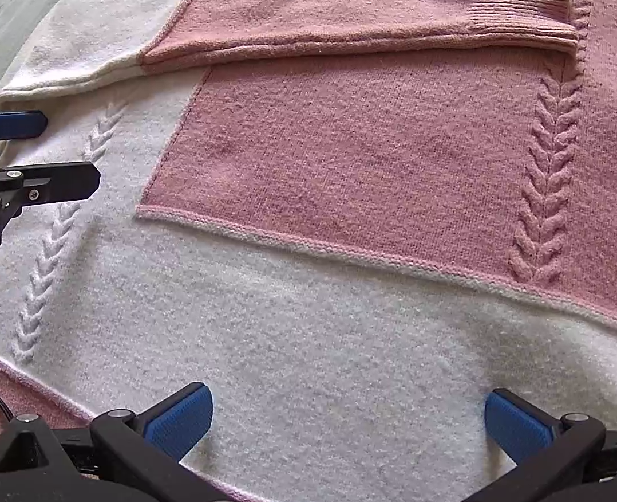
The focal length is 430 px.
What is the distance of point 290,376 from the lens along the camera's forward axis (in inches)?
6.04

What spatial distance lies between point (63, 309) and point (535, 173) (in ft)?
0.74

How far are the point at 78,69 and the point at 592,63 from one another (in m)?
0.30

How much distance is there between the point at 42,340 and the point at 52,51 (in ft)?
0.68

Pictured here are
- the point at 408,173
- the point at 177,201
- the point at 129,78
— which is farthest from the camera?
the point at 129,78

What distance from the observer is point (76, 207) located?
20.5cm

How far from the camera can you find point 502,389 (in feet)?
0.41

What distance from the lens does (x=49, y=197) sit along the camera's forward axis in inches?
6.36

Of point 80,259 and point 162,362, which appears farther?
point 80,259

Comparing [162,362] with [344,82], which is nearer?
[162,362]

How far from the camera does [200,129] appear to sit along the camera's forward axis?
0.20 meters

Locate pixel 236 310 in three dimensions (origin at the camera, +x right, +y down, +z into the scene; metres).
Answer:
(-0.029, 0.023, 0.166)

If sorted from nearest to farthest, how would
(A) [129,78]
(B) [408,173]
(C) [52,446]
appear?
(C) [52,446] → (B) [408,173] → (A) [129,78]

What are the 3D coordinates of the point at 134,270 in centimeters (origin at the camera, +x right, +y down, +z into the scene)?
(-7.9, 0.8, 18.3)

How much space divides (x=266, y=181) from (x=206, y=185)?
2.8 cm

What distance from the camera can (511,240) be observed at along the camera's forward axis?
5.78 inches

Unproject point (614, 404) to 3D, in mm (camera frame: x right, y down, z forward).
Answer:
(110, 54, 118)

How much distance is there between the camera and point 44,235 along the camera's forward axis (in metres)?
0.21

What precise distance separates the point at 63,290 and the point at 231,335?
0.10 metres

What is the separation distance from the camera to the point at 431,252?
0.15 meters

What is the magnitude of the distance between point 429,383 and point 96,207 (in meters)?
0.18

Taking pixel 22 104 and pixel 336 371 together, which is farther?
pixel 22 104

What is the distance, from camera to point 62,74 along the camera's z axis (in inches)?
9.21
